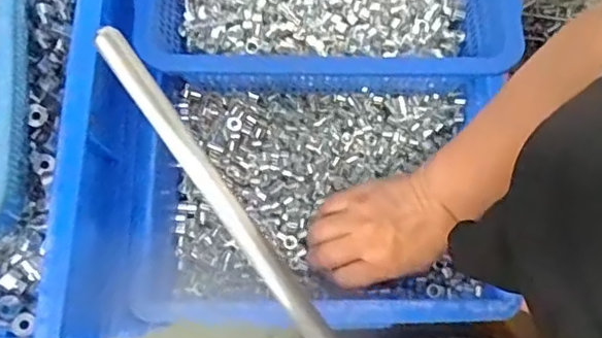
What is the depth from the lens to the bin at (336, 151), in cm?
54.7
